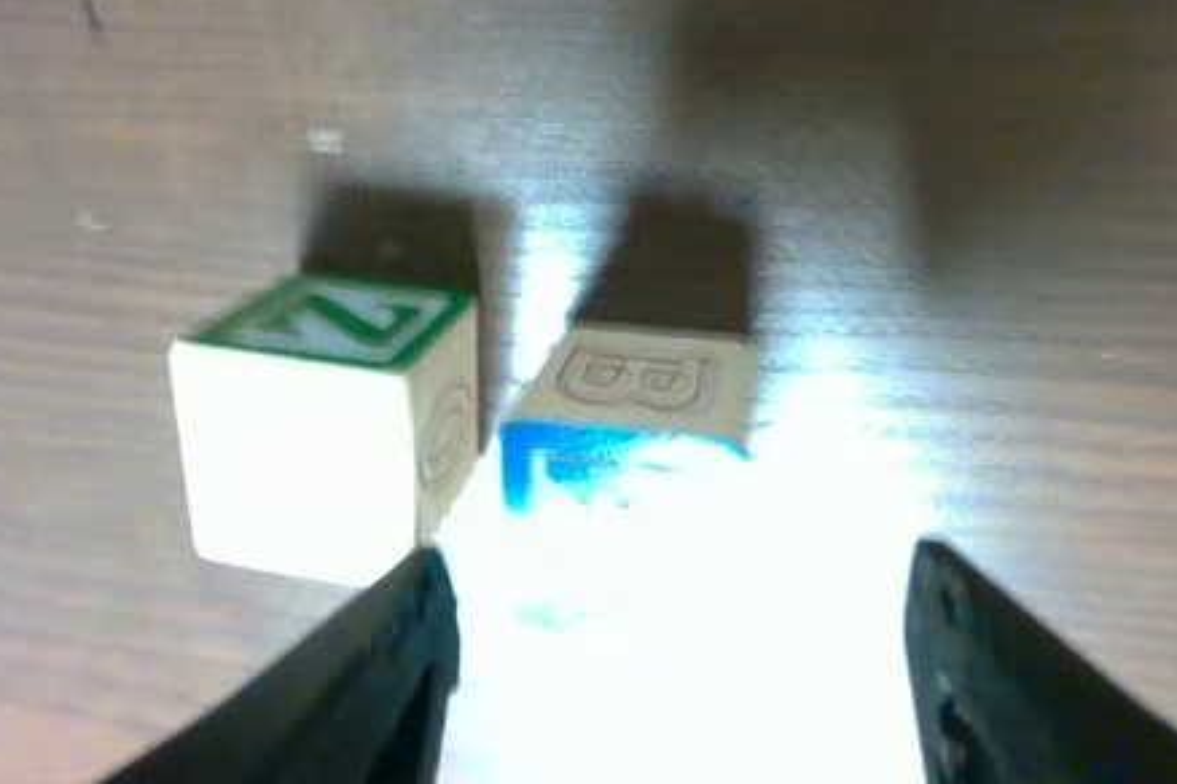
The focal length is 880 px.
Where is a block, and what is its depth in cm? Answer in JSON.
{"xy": [323, 382], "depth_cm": 10.4}
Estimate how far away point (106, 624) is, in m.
0.162
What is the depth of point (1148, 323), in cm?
11.6
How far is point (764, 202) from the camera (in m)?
0.118
